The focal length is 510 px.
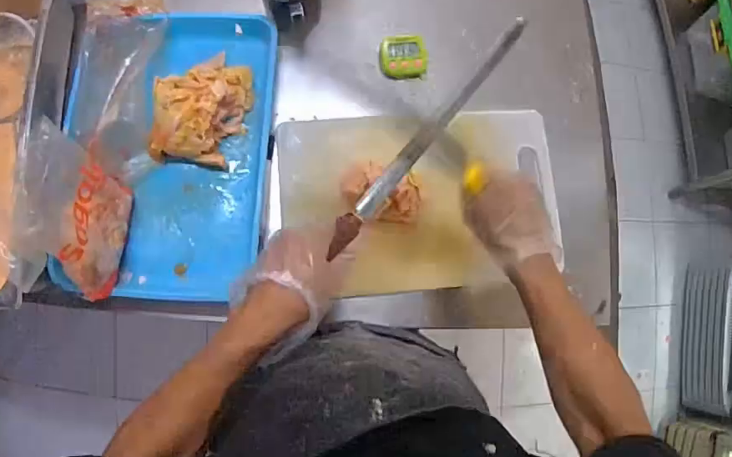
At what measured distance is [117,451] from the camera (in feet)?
1.301

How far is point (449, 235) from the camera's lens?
65.9 cm

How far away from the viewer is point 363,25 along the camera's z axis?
0.749m

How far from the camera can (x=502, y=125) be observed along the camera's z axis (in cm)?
72.5

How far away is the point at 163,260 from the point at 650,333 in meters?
1.627

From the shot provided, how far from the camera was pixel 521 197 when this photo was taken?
505mm

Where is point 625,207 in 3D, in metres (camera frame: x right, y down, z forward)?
(0.928, -0.070, 1.669)

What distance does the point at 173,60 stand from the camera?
0.670 meters

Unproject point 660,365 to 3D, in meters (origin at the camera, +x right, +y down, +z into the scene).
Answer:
(1.022, 0.484, 1.529)

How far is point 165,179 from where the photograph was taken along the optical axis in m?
0.672

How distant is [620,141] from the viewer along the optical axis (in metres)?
1.680

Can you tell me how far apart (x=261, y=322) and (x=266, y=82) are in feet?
1.259

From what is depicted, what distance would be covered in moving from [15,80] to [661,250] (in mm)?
1874

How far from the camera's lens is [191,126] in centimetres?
63.7

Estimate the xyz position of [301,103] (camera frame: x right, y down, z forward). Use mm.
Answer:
(-94, -181, 726)
